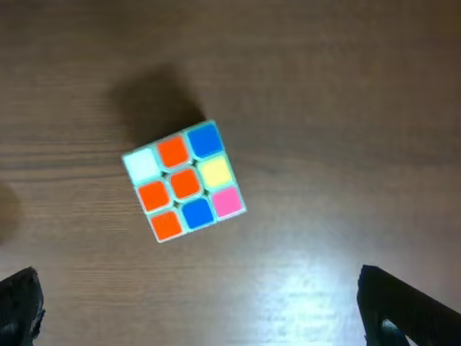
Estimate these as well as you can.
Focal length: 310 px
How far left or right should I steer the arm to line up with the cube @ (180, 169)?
Left: 0.3 in
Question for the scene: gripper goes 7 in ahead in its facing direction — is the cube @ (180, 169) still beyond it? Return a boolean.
False
